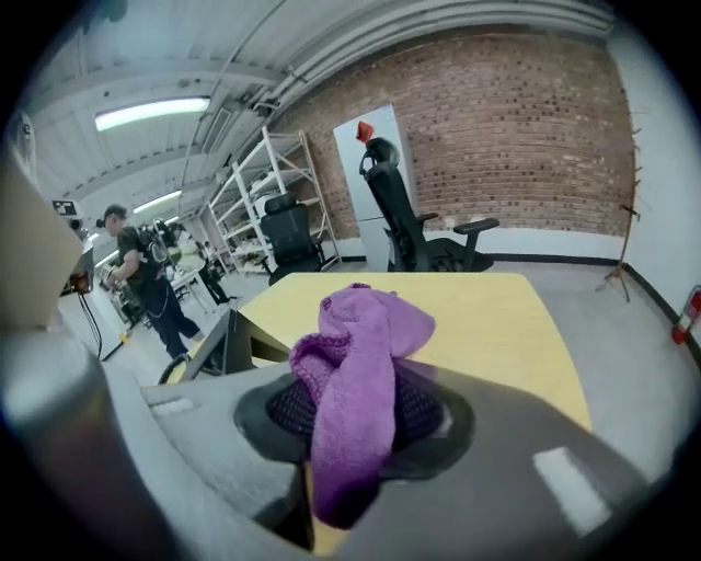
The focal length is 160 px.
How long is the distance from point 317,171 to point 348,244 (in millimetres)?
1133

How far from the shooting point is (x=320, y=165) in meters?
1.943

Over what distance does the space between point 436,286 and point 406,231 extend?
0.629 metres

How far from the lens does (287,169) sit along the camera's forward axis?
84.98 inches

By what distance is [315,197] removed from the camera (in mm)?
2081

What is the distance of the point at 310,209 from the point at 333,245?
2.163ft

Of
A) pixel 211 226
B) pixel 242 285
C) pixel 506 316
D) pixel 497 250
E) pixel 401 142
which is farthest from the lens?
pixel 211 226

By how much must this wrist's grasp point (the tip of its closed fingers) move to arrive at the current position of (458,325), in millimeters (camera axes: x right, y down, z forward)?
(139, 9, 81)

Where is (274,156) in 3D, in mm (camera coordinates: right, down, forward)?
(-889, -1337, 1466)

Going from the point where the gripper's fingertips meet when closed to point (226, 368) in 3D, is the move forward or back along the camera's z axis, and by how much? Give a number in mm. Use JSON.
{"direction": "back", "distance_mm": 20}

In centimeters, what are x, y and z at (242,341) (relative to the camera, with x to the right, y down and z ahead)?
(-9.7, 5.4, 12.0)

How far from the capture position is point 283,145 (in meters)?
1.704

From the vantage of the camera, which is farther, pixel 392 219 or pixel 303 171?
pixel 303 171

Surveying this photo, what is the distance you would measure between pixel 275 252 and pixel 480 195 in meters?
2.157

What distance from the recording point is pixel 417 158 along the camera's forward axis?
54.97 inches

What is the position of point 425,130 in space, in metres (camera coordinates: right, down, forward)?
(0.676, -1.420, 1.210)

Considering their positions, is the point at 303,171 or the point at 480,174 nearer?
the point at 480,174

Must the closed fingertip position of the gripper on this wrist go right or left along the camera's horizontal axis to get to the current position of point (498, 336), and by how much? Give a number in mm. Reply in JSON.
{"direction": "right", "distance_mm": 177}

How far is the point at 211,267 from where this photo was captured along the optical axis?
215.2 cm

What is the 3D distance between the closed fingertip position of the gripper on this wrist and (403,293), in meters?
0.198

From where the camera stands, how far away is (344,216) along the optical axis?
219.4 centimetres

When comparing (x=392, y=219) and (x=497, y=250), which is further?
(x=497, y=250)

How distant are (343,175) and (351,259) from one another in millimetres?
1171

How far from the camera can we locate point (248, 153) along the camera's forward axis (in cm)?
234.4

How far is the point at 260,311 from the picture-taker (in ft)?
1.133

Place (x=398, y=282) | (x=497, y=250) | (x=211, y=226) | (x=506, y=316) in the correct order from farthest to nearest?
(x=211, y=226)
(x=497, y=250)
(x=398, y=282)
(x=506, y=316)

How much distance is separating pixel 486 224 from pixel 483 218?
1.099 m
